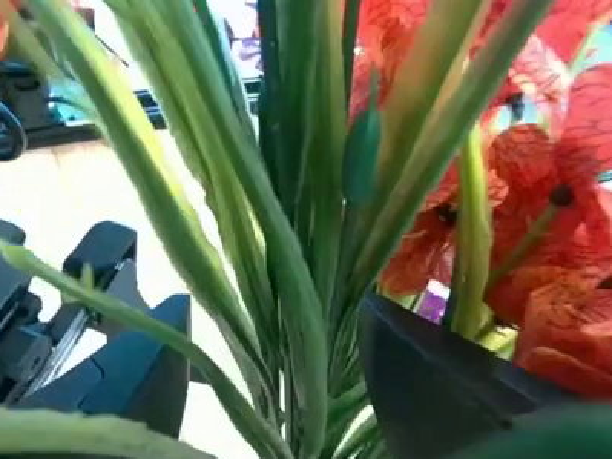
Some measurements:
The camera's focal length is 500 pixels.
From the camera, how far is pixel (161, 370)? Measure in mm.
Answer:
74 millimetres
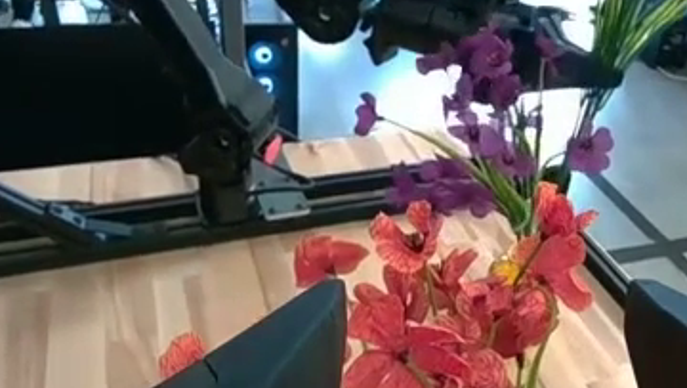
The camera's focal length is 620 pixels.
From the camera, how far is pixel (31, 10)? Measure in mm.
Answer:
1552 millimetres
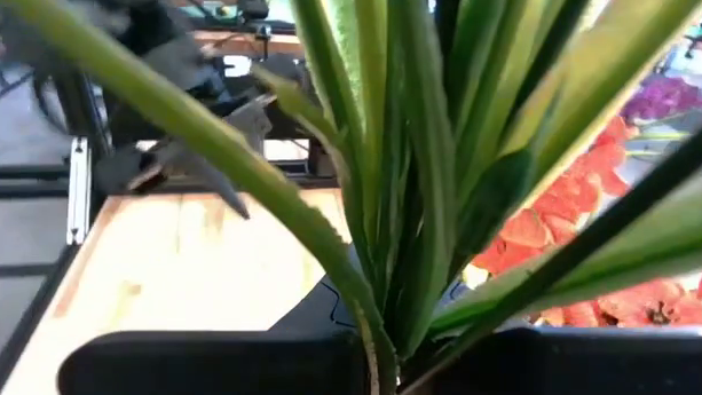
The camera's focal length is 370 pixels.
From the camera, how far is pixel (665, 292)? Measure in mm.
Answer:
138 millimetres
